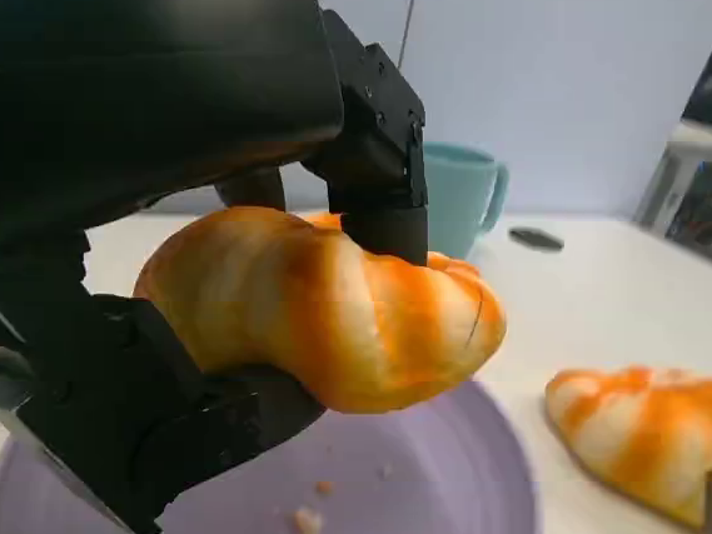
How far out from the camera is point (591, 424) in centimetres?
22.8

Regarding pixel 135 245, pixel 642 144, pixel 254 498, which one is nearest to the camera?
pixel 254 498

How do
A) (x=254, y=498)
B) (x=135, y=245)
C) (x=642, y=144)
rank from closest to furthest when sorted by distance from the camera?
(x=254, y=498), (x=135, y=245), (x=642, y=144)

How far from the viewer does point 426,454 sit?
22.3 cm

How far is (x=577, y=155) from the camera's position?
0.559m

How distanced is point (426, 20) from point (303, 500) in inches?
15.73

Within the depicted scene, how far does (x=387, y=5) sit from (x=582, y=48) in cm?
20.8

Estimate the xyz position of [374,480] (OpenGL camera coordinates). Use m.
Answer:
(0.008, -0.091, -0.208)

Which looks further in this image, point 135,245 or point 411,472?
point 135,245

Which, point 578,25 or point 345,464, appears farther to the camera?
point 578,25

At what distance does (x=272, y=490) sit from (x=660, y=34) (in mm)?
557

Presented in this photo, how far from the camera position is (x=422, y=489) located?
0.679 feet

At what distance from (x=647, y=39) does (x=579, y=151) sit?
0.411 ft

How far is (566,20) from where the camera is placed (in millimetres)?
463

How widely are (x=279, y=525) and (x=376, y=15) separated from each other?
0.393 metres

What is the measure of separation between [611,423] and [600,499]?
35 millimetres

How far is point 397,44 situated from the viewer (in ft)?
1.421

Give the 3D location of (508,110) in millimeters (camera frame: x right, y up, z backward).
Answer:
(156, 160, -502)

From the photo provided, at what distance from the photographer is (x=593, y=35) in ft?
1.568

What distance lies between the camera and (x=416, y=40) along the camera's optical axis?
0.438m

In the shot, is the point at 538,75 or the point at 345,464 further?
the point at 538,75

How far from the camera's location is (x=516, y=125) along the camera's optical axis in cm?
51.4

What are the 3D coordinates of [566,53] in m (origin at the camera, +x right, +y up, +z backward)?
(0.207, 0.211, -0.482)
